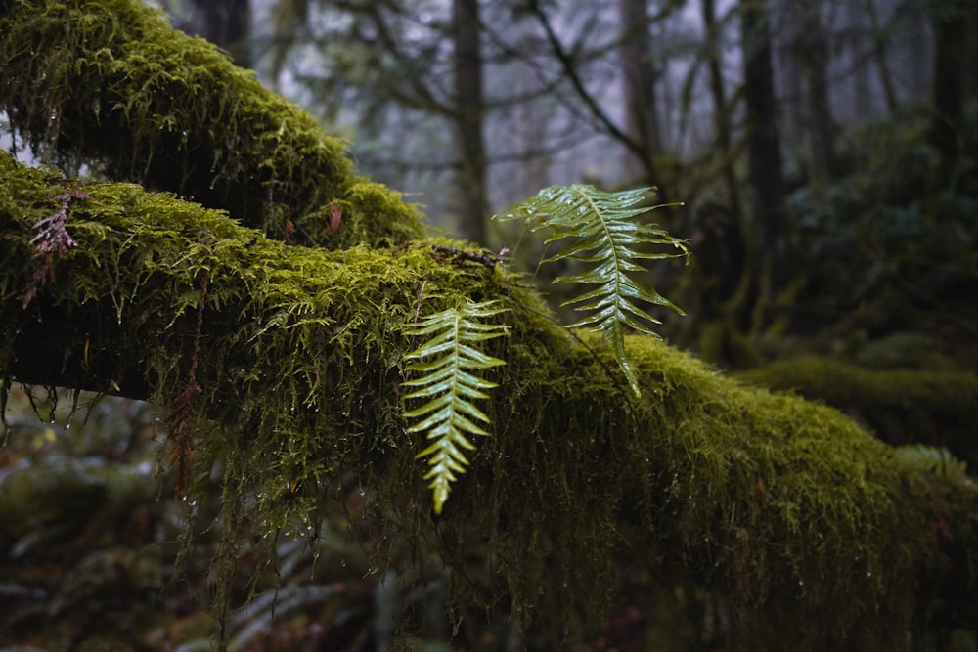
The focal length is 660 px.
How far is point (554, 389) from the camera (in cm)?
61.9
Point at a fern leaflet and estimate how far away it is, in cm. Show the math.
Location: (451, 387)
Endpoints: (435, 512), (465, 303)
Size in pixels = √((465 - 435)² + (512 - 303)²) = 211 px
Actual size ≈ 16.0 cm
Depth = focal length · actual size / size in pixels = 660 · 16.0 / 211 = 50.0 cm
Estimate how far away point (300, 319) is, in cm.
56.9
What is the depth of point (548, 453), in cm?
62.2
